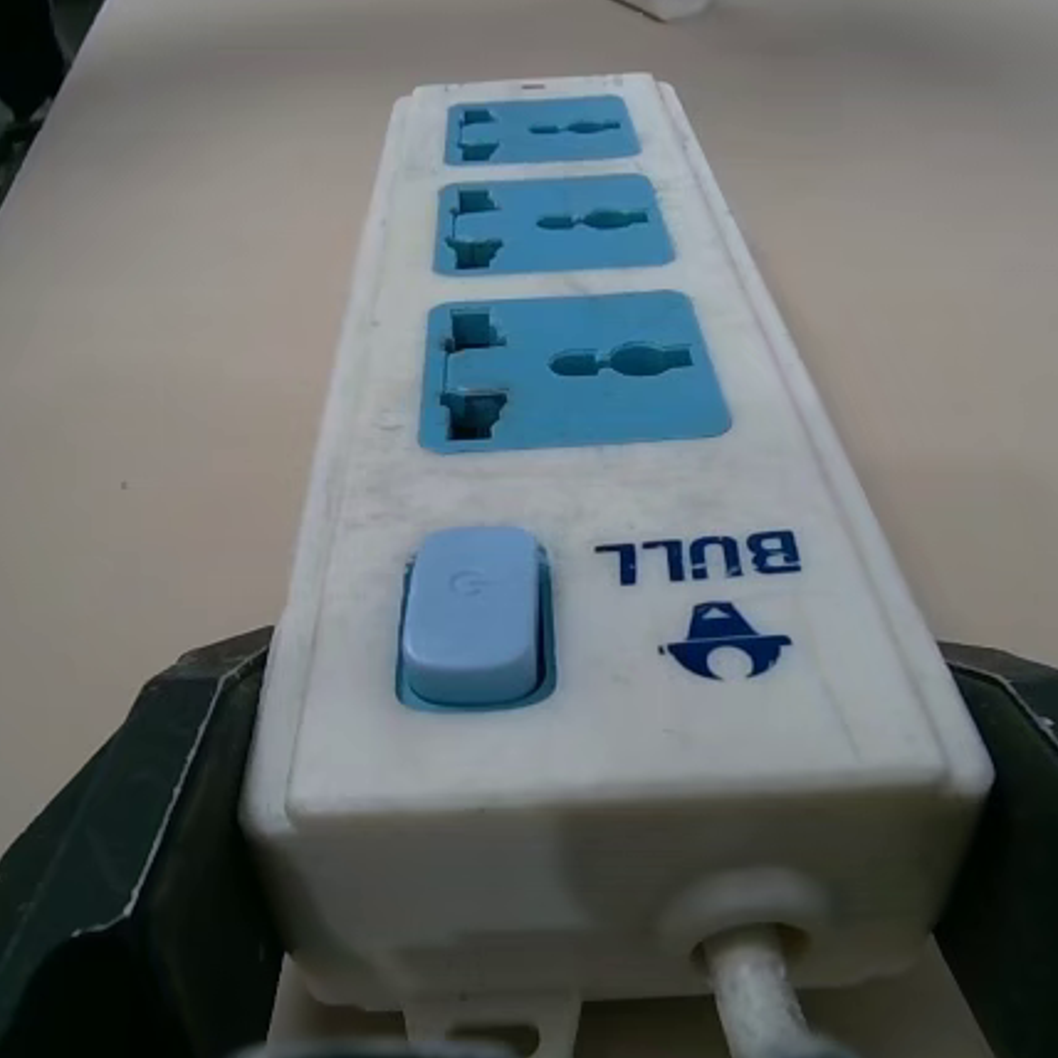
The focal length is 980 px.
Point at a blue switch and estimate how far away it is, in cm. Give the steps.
Pixel: (470, 609)
Opposite edges: (404, 616), (547, 616)
Size in pixels = 547 - 404 = 143 px
Real size ≈ 1.1 cm
Distance from the camera = focal length · real size / size in pixels = 980 · 1.1 / 143 = 7.5 cm
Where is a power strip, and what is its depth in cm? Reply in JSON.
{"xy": [609, 708], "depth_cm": 7.5}
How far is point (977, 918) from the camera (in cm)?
7.5
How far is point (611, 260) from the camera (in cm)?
13.4
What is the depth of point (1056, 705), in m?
0.07
